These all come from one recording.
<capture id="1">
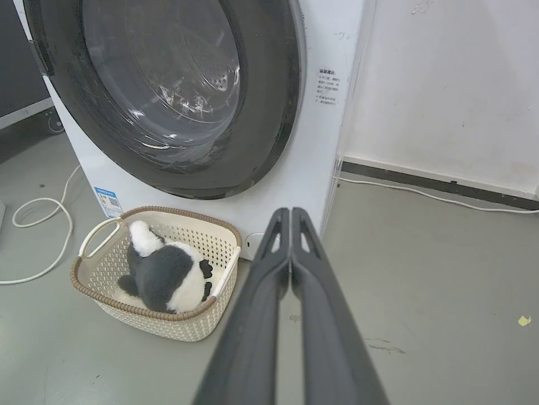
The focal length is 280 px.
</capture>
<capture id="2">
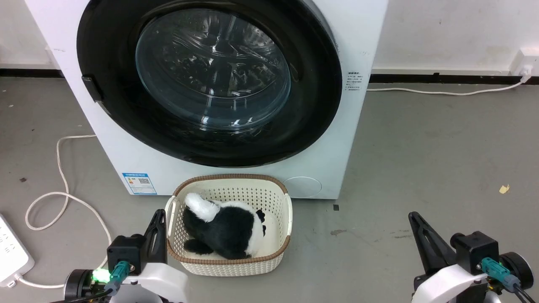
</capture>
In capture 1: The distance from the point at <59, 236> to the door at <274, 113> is 30.1 in.
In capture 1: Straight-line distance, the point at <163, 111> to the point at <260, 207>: 10.7 in.
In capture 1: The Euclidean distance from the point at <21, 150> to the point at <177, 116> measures 42.4 in.
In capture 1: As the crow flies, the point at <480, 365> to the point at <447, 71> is 29.5 in.
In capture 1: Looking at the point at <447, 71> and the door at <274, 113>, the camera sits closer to the door at <274, 113>.
